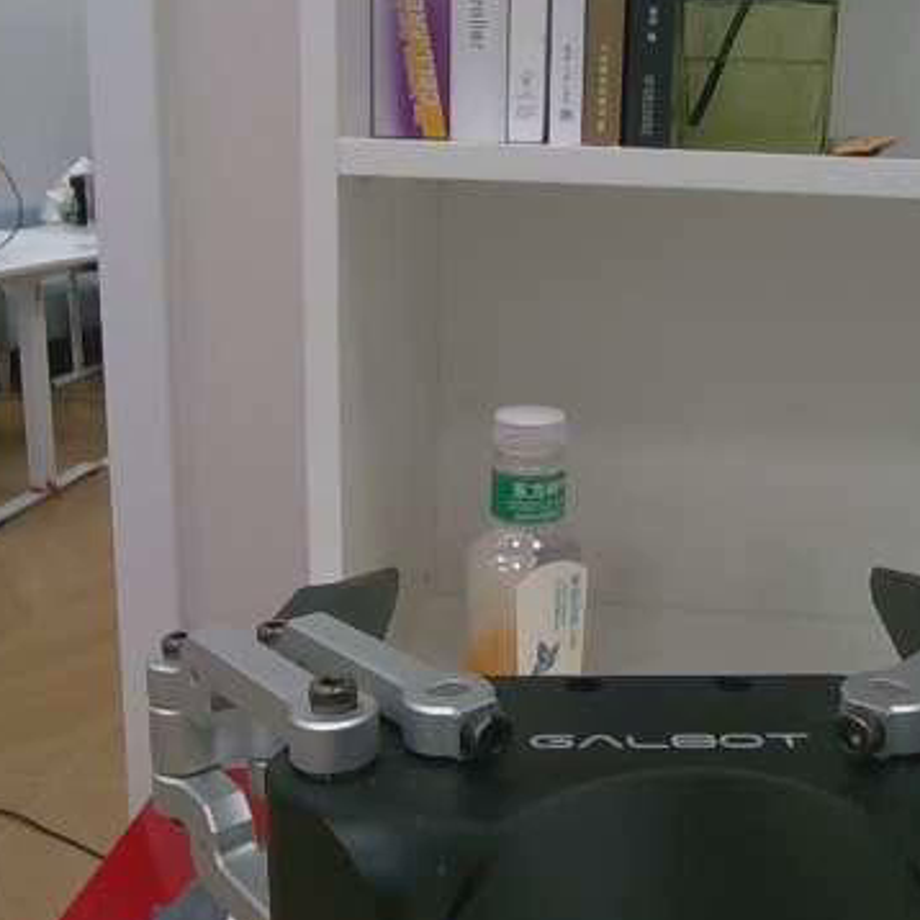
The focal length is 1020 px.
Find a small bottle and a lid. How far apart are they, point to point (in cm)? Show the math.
Small bottle: pixel (525, 574), depth ≈ 53.7 cm
Lid: pixel (525, 430), depth ≈ 53.4 cm
Offset in the image plane ≈ 7.6 cm
Depth offset = 53.7 - 53.4 = 0.3 cm
Total distance = √(offset in the image plane² + depth offset²) = √(7.6² + 0.3²) = 7.6 cm
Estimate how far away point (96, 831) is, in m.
1.635
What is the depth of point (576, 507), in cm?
77.4
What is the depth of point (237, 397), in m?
0.788
